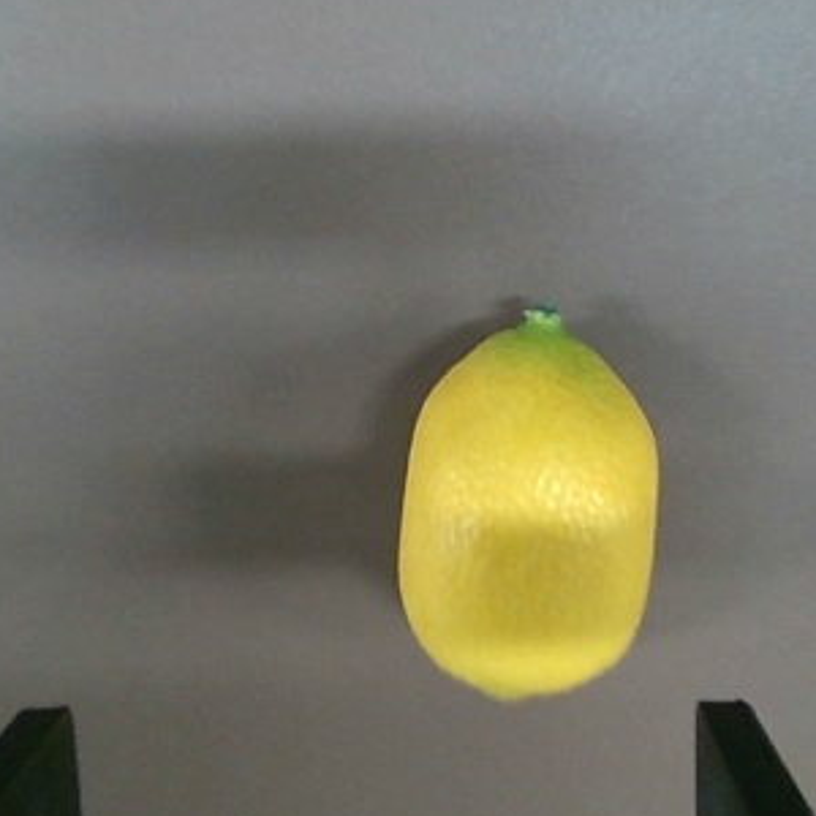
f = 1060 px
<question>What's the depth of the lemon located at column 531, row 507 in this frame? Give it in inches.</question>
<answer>Around 9.2in.</answer>
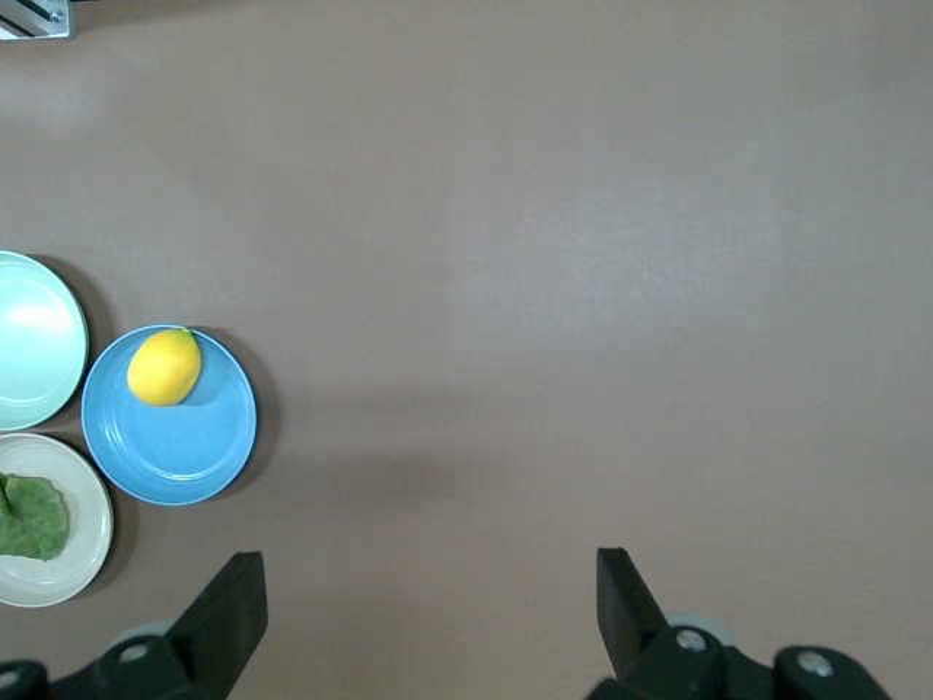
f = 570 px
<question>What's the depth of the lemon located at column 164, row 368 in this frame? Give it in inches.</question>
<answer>Around 22.6in.</answer>
